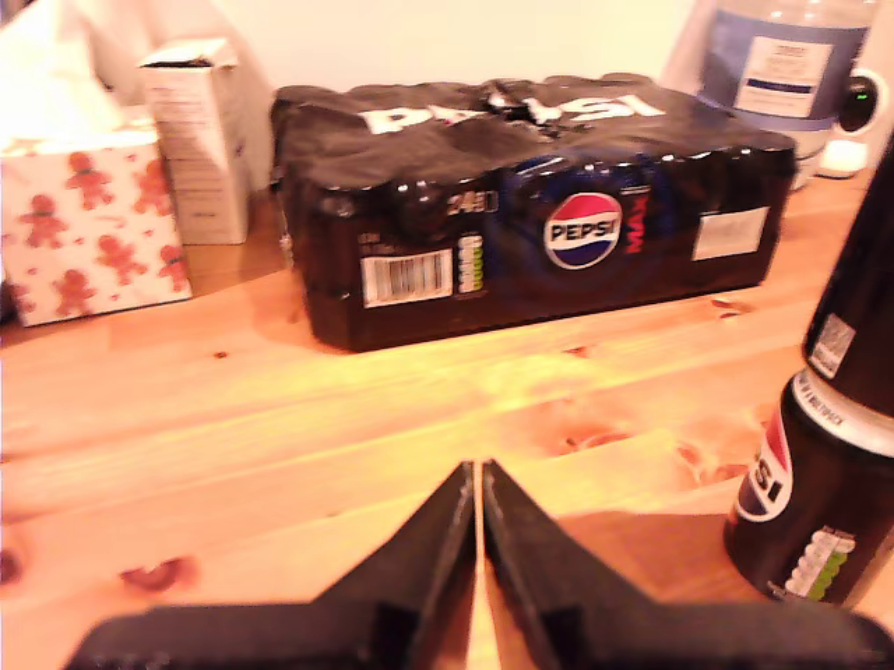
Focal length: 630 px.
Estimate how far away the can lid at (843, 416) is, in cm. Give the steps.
Actual size ≈ 1.5 cm
Edge pixels: (832, 434), (853, 401)
Size in the image = √((853 − 832)² + (434 − 401)²) = 39 px
Depth = focal length × actual size / size in the image = 630 × 1.5 / 39 = 24.2 cm
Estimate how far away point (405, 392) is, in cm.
41.3
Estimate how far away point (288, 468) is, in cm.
35.4
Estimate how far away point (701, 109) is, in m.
0.557
